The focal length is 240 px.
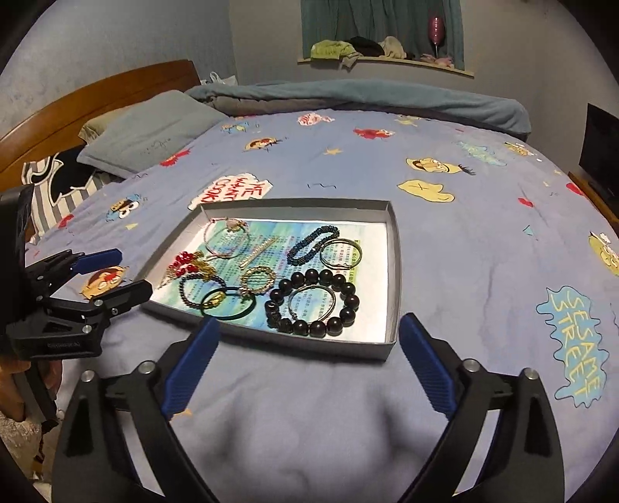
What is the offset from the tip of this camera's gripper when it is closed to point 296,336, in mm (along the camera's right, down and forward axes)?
(-9, 25, 38)

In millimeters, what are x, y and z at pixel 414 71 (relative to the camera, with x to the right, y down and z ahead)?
(955, -1617, 1478)

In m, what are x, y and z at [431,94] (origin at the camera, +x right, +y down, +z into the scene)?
(0.567, -0.718, 0.788)

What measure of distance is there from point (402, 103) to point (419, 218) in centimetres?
86.4

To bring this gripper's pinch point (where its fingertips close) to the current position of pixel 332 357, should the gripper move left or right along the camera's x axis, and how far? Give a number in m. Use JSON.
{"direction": "right", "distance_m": 0.021}

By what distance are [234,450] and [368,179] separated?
43.5cm

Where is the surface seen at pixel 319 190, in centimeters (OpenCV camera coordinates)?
(2.2, -10.7, 39.6)

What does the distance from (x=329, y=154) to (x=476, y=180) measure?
34.0 centimetres

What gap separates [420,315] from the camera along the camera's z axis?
19.9 centimetres

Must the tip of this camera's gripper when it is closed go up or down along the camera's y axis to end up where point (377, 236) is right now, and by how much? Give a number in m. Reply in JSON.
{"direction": "up", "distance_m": 0.057}

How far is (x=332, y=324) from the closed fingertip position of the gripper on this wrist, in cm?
7.3

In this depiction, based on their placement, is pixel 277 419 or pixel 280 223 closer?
pixel 277 419

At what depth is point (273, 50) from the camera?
64.06 inches

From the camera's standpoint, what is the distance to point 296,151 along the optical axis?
57.1 cm

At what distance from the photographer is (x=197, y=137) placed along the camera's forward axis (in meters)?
0.843

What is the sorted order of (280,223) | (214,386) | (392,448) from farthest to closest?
(280,223), (214,386), (392,448)

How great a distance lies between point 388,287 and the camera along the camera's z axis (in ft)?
0.740

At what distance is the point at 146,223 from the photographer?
395mm

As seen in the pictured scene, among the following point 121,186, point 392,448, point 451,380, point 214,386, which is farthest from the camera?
point 121,186

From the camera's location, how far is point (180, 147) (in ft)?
2.458

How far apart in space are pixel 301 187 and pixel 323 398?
34.5 cm

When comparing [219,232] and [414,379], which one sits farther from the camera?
[219,232]

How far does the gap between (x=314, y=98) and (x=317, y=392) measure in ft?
3.759

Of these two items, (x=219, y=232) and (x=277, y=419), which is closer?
(x=277, y=419)

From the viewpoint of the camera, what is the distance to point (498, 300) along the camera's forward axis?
18.7 centimetres

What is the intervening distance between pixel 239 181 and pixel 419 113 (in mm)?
883

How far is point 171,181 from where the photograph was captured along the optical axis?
527mm
